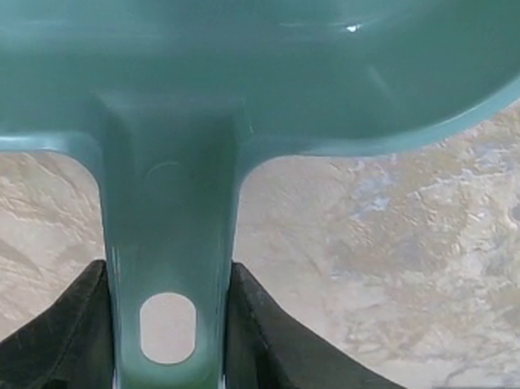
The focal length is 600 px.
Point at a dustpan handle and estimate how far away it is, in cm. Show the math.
Location: (169, 177)
Endpoints: (109, 267), (229, 262)
Size in pixels = √((229 − 109)² + (267 − 262)²) = 120 px
Real size ≈ 2.6 cm
Distance = focal length × real size / size in pixels = 600 × 2.6 / 120 = 13.0 cm
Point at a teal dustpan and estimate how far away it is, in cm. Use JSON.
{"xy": [365, 29], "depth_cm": 12.6}
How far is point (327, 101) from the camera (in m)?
0.117
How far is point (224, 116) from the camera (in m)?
0.114
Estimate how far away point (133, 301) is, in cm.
13.1
